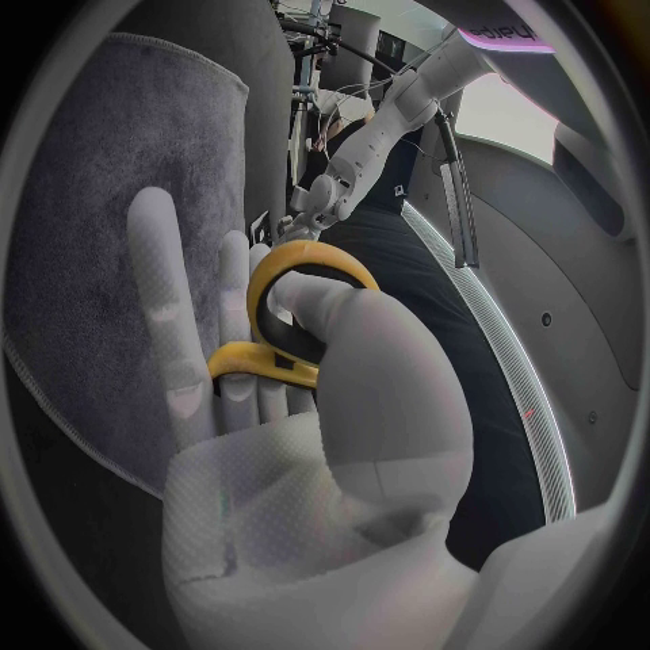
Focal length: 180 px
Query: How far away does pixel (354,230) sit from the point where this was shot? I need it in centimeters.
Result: 174.6 cm
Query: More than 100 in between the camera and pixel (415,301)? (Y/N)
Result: N
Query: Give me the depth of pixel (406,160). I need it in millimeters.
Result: 1984 mm
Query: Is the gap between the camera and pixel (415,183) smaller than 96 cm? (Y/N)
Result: N
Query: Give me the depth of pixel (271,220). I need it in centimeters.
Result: 47.8 cm
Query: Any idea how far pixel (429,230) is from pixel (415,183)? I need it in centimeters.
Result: 70.6 cm
